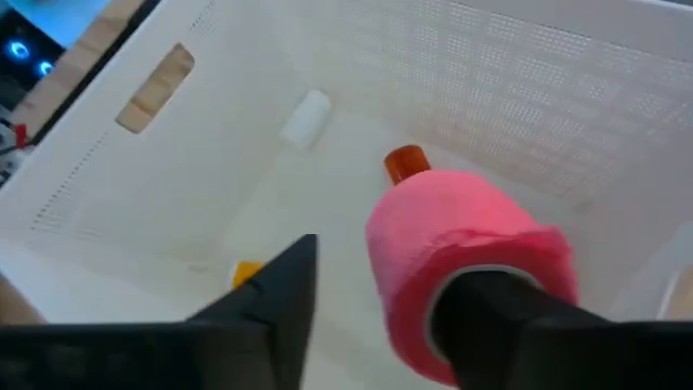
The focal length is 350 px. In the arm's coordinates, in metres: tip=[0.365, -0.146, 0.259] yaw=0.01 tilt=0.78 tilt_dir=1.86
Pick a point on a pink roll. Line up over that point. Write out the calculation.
Pink roll: at (466, 260)
Where the gripper would land: (427, 311)
Gap right in the picture ≈ 0.024 m
Gap up in the picture ≈ -0.007 m, after correcting for the viewing angle (in raw pixels, the point is above the landing spot)
Picture right, in the arm's axes = (cos(yaw), sin(yaw)) = (cos(0.01), sin(0.01)) = (1.000, 0.010)
Picture up, in the arm's axes = (-sin(yaw), cos(yaw)) = (-0.010, 1.000)
Move = gap right × picture right + gap up × picture up = 0.024 × (1.000, 0.010) + (-0.007) × (-0.010, 1.000) = (0.024, -0.007) m
New position = tip + move = (0.365, -0.146) + (0.024, -0.007) = (0.389, -0.153) m
Length of the move = √(0.024² + (-0.007)²) = 0.025 m
Lined up already (within 0.02 m)? 0.025 ≥ 0.02, so no
